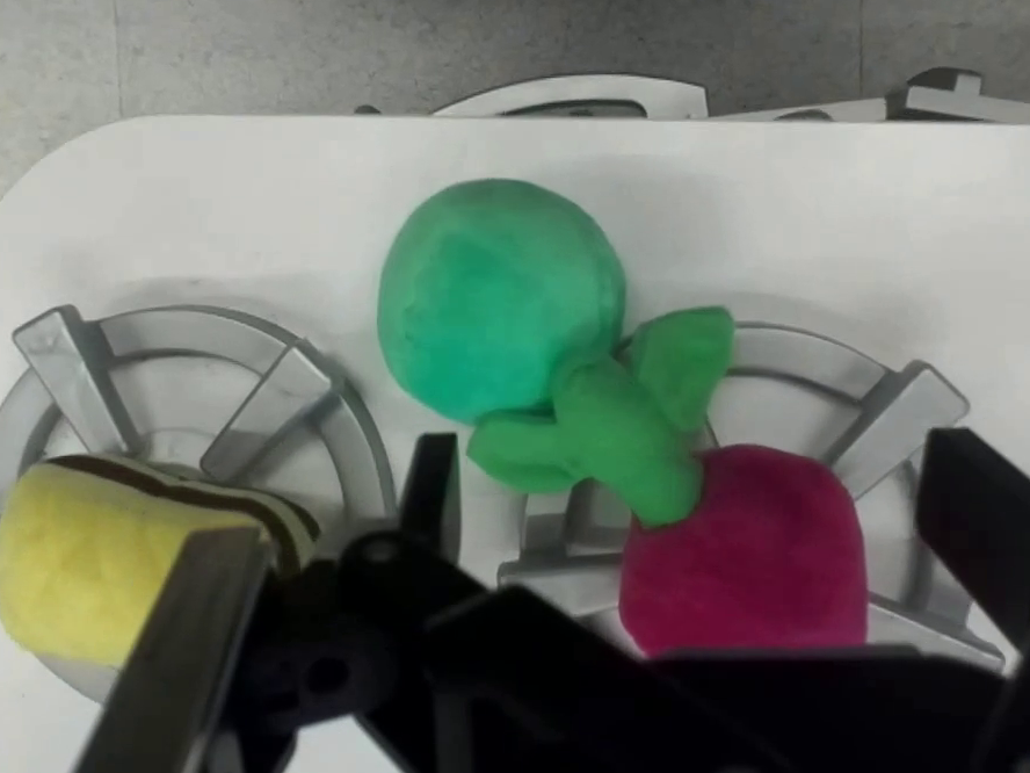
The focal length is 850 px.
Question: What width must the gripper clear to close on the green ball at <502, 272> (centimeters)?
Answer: Probably around 6.8 centimeters.

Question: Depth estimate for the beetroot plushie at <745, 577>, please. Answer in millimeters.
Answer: Around 200 millimeters.

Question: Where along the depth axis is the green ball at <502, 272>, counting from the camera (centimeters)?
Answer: It's roughly 22.2 centimeters from the lens.

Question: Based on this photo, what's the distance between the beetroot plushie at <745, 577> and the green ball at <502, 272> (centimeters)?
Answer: roughly 9.7 centimeters

